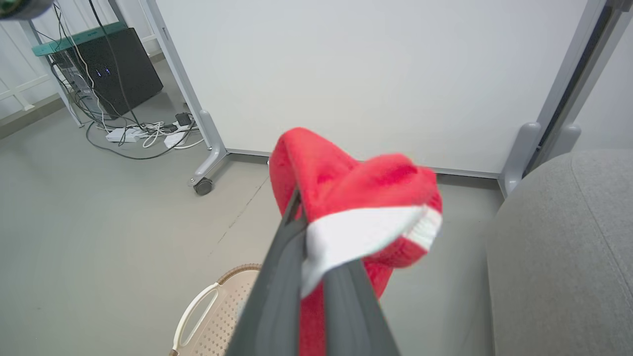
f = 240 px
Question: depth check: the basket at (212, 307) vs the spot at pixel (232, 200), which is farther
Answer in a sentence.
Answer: Of the basket at (212, 307) and the spot at pixel (232, 200), the camera is farther from the spot at pixel (232, 200).

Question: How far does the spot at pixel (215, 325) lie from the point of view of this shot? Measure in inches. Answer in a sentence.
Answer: The z-distance from the camera to the spot at pixel (215, 325) is 17.2 inches.

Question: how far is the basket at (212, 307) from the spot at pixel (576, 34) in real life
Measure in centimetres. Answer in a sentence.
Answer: The spot at pixel (576, 34) and the basket at (212, 307) sit about 83.5 centimetres from each other.

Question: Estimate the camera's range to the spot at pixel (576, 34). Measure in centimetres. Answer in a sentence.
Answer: The distance from the camera to the spot at pixel (576, 34) is 41.2 centimetres.

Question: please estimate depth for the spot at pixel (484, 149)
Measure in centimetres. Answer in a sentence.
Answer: From where the picture was taken, the spot at pixel (484, 149) is about 61.6 centimetres away.

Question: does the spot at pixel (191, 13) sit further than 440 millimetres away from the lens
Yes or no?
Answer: Yes

